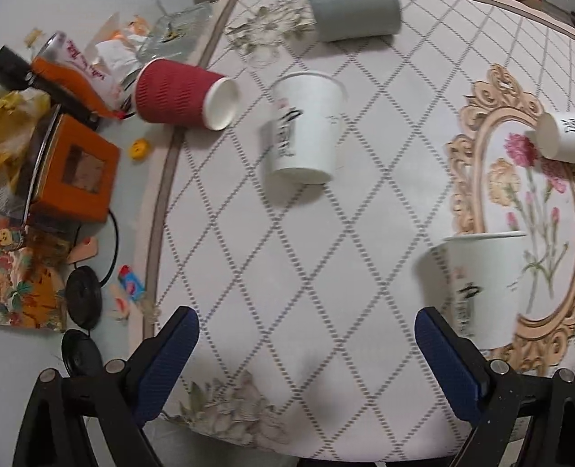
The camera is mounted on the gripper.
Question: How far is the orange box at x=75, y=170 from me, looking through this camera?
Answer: 262 millimeters.

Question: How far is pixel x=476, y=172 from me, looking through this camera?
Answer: 219 millimeters.

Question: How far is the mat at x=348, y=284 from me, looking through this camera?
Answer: 231 millimeters.

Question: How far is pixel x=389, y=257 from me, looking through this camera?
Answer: 227 millimeters.

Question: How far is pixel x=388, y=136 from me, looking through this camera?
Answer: 248 millimeters.

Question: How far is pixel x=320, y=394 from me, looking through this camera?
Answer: 216 millimeters.

